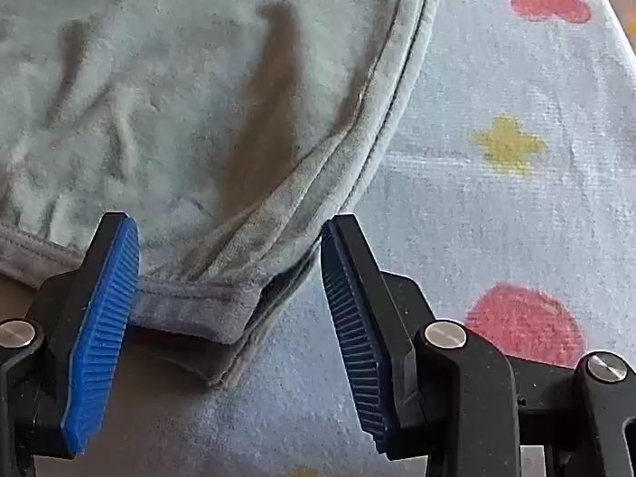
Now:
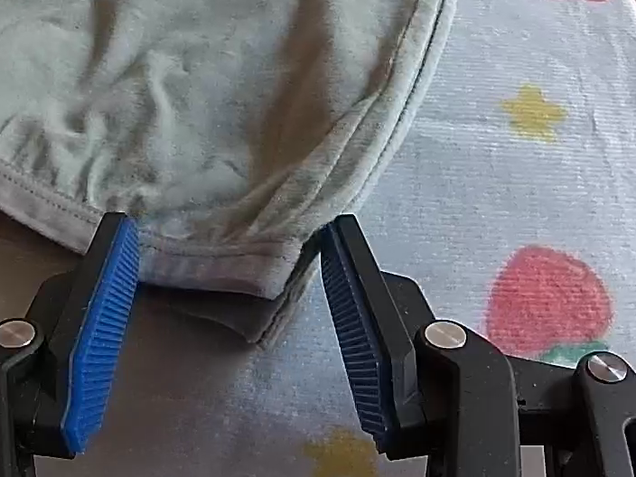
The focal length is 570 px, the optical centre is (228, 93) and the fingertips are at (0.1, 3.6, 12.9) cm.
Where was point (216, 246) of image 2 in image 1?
[176, 285]
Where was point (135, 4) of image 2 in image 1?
[105, 33]
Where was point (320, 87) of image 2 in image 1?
[287, 122]
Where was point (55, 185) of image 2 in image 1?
[18, 225]
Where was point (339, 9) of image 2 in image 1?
[310, 39]
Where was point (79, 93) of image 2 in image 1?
[45, 129]
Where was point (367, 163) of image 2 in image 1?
[332, 204]
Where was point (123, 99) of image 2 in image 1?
[89, 137]
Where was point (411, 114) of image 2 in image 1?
[381, 149]
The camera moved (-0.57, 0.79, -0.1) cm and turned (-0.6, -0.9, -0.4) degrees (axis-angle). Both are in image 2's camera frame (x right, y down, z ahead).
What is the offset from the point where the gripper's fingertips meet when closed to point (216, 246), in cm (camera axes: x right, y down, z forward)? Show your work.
In image 1: (176, 285)
Lens distortion: too large to triangulate
Estimated depth ≈ 12.5 cm
Right of the camera = (x − centre x) × depth / focal length = (216 − 228) × 12.5 / 570 = -0.3 cm
Down from the camera = (y − centre y) × depth / focal length = (246 − 93) × 12.5 / 570 = 3.4 cm
From the fingertips = (right, down, depth) − fingertips = (-0.3, 3.4, 12.5) − (0.1, 3.6, 12.9) = (-0.4, -0.2, -0.4) cm
Between the fingers? yes
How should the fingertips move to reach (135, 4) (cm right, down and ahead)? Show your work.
In image 1: (105, 33)
Lens distortion: small
Without the rotation = (105, 33) rotated by (0.6, 0.9, 0.4) degrees = (115, 26)
Parallax in y = 26 − 4 = 22 px
Pixels from centre = 26 − 93 = -67 px
Depth = (focal length × move down − pixels from centre × move ahead) / parallax = (570 × 0.79 − (-67) × (-0.1)) / 22 = (450.3 − 6.7) / 22 = 443.6 / 22 = 20.2 cm
Right of the camera = (x − centre x) × depth / focal length = (135 − 228) × 20.2 / 570 = -3.3 cm
Down from the camera = (y − centre y) × depth / focal length = (4 − 93) × 20.2 / 570 = -3.2 cm
From the fingertips = (right, down, depth) − fingertips = (-3.3, -3.2, 20.2) − (0.1, 3.6, 12.9) = (-3.4, -6.8, 7.3) cm
Between the fingers? no
